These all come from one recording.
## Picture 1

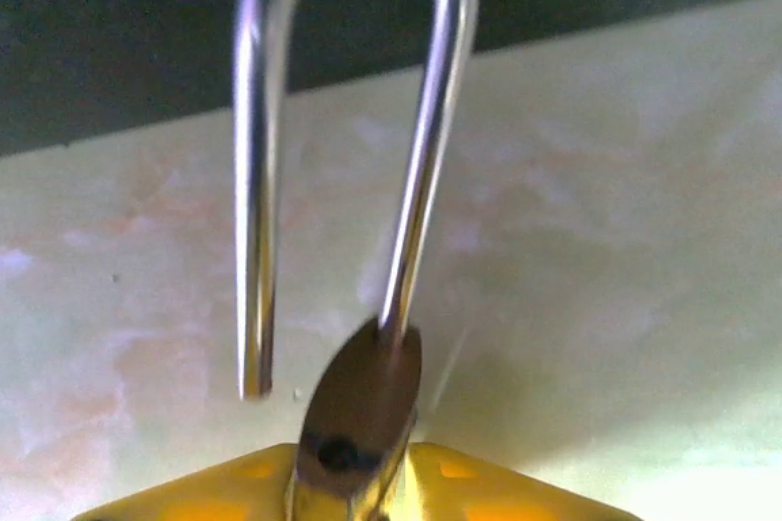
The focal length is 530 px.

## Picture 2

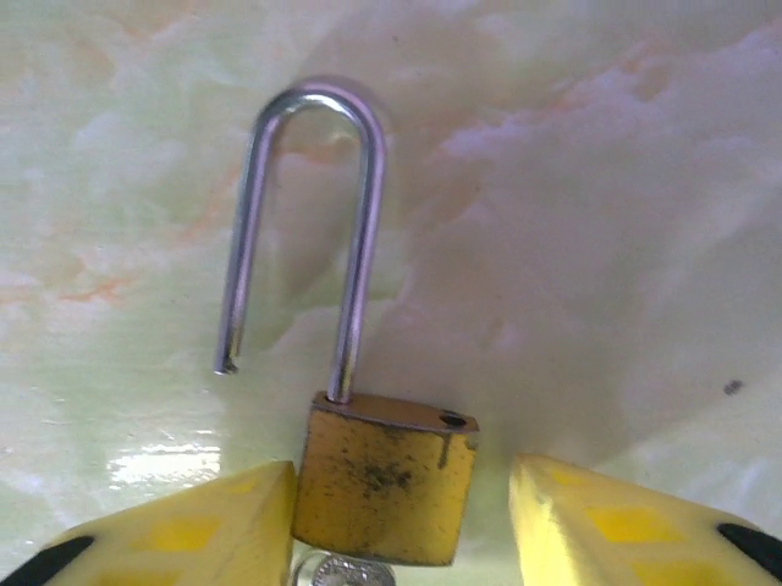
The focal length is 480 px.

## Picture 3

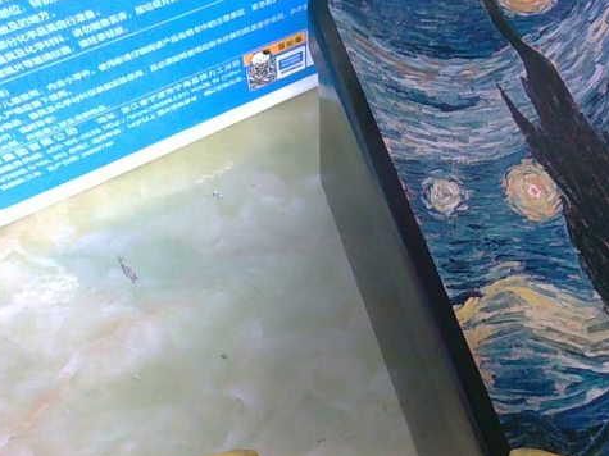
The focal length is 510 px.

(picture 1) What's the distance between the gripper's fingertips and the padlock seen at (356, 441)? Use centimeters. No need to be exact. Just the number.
2
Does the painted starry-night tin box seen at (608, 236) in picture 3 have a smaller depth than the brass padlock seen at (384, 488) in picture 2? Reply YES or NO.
NO
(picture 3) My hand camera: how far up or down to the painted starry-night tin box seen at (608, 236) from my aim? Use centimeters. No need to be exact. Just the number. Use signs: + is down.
-3
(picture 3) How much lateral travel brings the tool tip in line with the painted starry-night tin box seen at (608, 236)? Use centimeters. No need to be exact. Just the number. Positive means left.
-5
